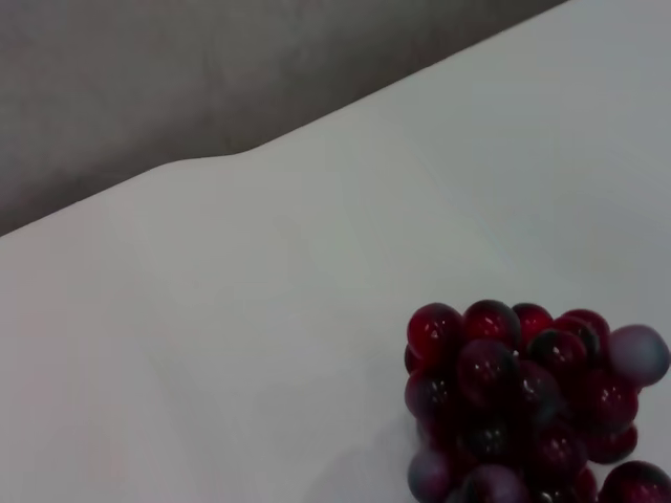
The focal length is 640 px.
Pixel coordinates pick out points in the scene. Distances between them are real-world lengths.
How distant is the point at column 322, row 418 from the point at column 459, row 256? Round it. Answer: approx. 0.10 metres
Let me check the distance from the point at column 138, row 372 to the point at column 519, row 78. Round it. Answer: approx. 0.27 metres
Compute the depth of the point at column 95, row 242 in camera coordinates. Round it. Answer: approx. 0.34 metres
Tell me the distance from the viewpoint to the point at column 138, row 372. Round it. Answer: approx. 0.28 metres
Under 0.5 metres from the camera, the point at column 195, row 124? (yes/no) Answer: yes
Range to the point at column 459, row 256? Round it. Answer: approx. 0.29 metres
Straight-line distance, the point at column 95, row 242 to the point at column 195, row 124? Round it. Answer: approx. 0.10 metres
